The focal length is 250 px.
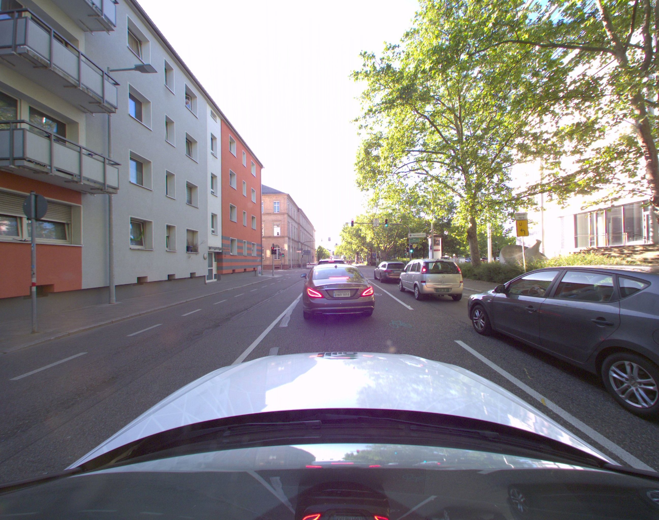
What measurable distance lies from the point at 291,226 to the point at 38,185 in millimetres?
38134

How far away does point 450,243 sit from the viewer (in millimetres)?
50495

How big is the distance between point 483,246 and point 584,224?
35.0 meters

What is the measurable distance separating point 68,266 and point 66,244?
32.3 inches

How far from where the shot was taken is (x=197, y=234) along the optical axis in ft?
49.7

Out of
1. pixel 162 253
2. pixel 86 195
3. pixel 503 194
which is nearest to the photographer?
pixel 86 195

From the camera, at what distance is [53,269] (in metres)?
7.38

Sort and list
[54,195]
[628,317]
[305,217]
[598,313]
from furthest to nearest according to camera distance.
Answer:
1. [305,217]
2. [54,195]
3. [598,313]
4. [628,317]

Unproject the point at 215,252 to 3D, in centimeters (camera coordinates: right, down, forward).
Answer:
(-879, -43, 1832)

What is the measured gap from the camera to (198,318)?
704cm

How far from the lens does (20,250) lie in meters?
6.64

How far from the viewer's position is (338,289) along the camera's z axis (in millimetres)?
5880

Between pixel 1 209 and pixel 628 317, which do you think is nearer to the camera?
pixel 628 317

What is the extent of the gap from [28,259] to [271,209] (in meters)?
39.0

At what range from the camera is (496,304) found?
4598 millimetres

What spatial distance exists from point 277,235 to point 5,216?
38330 millimetres

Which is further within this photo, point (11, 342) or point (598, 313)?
point (11, 342)

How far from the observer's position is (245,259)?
2272cm

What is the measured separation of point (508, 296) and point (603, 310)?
1539 millimetres

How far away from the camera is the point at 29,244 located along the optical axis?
22.4 ft

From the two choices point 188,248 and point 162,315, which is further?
point 188,248

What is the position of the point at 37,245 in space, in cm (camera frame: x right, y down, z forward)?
(-844, -37, 702)

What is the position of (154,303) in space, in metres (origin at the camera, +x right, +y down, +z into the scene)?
(-6.96, 1.70, 9.56)
